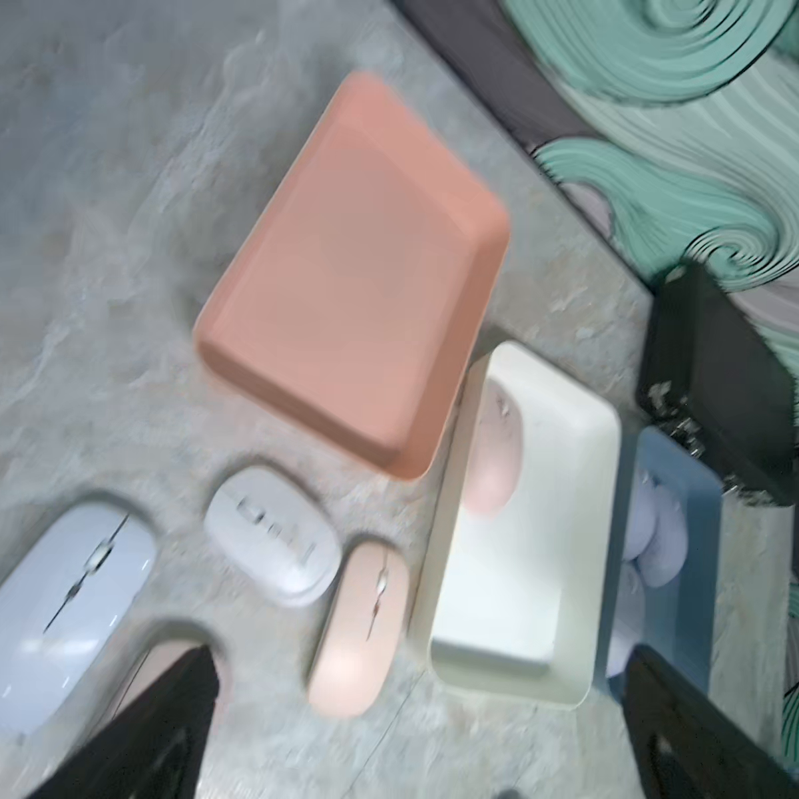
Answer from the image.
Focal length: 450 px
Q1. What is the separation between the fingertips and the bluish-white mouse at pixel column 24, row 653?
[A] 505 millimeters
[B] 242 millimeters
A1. [B] 242 millimeters

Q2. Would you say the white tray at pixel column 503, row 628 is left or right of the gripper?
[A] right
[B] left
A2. [A] right

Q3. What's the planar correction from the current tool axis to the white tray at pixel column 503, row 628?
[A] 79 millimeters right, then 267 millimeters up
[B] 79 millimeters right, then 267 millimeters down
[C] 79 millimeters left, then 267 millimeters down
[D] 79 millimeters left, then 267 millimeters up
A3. [B] 79 millimeters right, then 267 millimeters down

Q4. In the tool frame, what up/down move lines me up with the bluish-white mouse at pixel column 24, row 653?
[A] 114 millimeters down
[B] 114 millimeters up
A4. [A] 114 millimeters down

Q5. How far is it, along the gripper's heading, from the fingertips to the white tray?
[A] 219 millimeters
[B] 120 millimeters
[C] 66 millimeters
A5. [A] 219 millimeters

